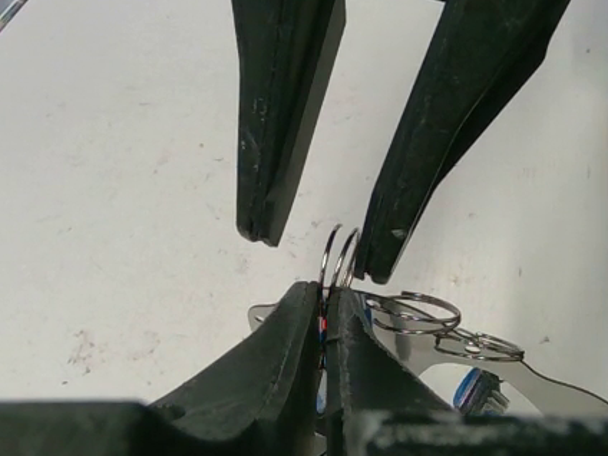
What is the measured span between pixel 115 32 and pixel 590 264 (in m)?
0.576

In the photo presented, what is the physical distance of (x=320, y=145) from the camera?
0.519 metres

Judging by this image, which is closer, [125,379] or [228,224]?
[125,379]

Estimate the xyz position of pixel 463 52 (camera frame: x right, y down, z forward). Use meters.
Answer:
(0.029, -0.032, 0.111)

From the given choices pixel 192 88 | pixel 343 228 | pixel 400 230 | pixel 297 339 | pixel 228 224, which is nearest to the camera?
pixel 297 339

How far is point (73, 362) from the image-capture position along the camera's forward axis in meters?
0.451

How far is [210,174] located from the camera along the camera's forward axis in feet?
1.754

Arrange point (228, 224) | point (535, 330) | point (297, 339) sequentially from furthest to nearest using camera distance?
point (228, 224) > point (535, 330) > point (297, 339)

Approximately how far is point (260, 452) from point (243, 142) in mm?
82

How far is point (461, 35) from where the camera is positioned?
11.0cm

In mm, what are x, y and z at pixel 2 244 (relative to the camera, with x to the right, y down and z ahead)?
(-258, 14, 550)

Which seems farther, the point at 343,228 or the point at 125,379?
the point at 343,228

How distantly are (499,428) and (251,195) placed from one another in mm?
108

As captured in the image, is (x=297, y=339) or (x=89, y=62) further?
(x=89, y=62)

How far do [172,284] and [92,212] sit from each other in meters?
0.123

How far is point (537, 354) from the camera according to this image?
361 millimetres

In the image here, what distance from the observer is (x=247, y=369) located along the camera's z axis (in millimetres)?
92

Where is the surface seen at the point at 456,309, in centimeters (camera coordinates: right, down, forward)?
(9.9, 5.2, 39.4)

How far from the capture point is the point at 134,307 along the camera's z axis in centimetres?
46.7

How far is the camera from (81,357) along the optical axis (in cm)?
45.2

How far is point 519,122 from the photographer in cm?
47.7

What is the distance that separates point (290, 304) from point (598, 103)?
0.427m

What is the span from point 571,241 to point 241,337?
0.756 feet
